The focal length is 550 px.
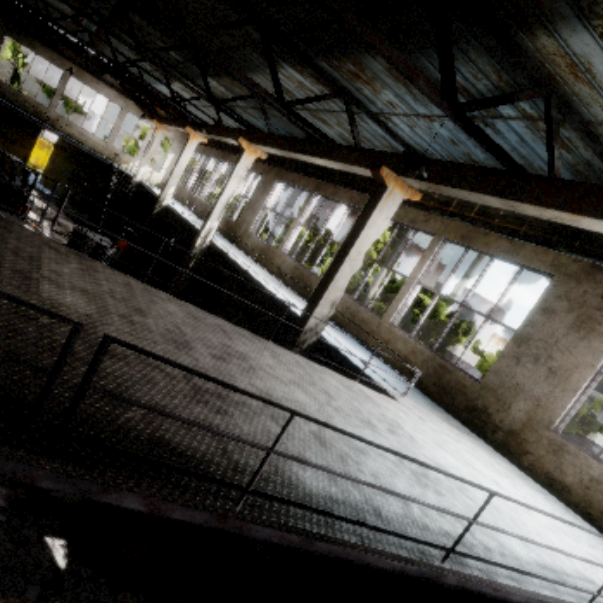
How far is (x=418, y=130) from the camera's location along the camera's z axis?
1510cm

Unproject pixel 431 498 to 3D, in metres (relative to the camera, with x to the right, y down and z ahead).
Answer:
(1.28, 1.98, 5.38)

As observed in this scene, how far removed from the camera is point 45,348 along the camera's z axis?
367 cm

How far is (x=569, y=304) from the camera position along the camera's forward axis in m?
11.2

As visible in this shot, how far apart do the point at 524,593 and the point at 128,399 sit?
3.81m

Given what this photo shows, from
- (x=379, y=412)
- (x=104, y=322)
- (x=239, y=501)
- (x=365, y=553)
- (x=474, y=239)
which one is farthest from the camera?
(x=474, y=239)

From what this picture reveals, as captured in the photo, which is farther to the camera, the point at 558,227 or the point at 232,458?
the point at 558,227

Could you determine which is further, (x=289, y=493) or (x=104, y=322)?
(x=104, y=322)

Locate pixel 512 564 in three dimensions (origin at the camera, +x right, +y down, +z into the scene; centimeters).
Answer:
(189, 239, 485)

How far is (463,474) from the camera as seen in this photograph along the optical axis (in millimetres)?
7286

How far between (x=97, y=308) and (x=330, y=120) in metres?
15.5

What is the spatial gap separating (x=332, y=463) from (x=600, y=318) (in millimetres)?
7899

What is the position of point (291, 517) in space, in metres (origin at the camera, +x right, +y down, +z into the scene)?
(-0.07, 1.36, 3.31)

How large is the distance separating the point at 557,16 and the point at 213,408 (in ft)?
22.6

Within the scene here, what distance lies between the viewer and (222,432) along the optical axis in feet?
9.37

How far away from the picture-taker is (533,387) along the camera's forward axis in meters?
11.0

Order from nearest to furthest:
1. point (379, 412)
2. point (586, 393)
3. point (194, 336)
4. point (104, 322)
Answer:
point (104, 322)
point (194, 336)
point (379, 412)
point (586, 393)

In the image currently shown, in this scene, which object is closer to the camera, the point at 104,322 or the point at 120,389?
the point at 120,389

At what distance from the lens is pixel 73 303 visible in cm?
493

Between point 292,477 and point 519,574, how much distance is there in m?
2.38

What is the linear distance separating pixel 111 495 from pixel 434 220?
14.0 m

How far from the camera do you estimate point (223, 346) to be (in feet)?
21.5

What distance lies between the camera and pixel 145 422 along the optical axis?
135 inches
